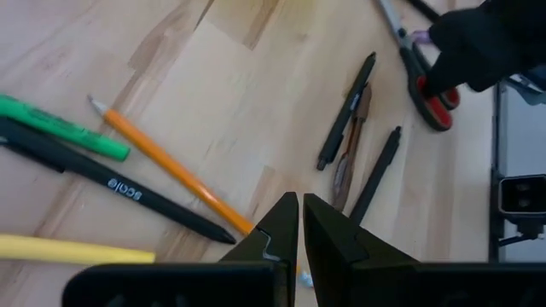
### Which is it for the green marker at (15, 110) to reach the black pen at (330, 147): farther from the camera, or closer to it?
farther

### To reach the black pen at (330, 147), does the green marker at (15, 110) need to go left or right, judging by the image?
right

